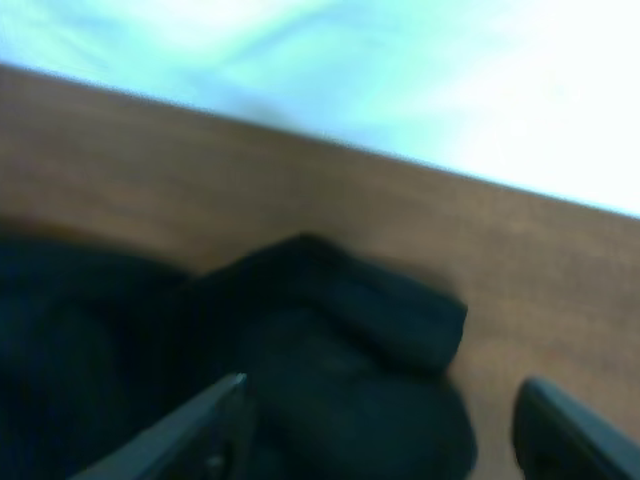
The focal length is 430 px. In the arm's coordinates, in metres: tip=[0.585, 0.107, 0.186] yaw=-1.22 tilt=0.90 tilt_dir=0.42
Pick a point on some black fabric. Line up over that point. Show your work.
Black fabric: at (99, 335)
Where the gripper would land: (409, 432)
Offset right in the picture ≈ -0.211 m
Offset up in the picture ≈ 0.060 m
Picture right, in the arm's axes = (cos(yaw), sin(yaw)) = (cos(-1.22), sin(-1.22)) = (0.344, -0.939)
Picture up, in the arm's axes = (-sin(yaw), cos(yaw)) = (0.939, 0.344)
Move = offset right × picture right + offset up × picture up = -0.211 × (0.344, -0.939) + 0.060 × (0.939, 0.344) = (-0.016, 0.219) m
Target = tip + move = (0.585, 0.107) + (-0.016, 0.219) = (0.569, 0.326) m
Length of the move = √((-0.016)² + 0.219²) = 0.220 m
Lined up to begin with (within 0.02 m)? 0.220 ≥ 0.02, so no
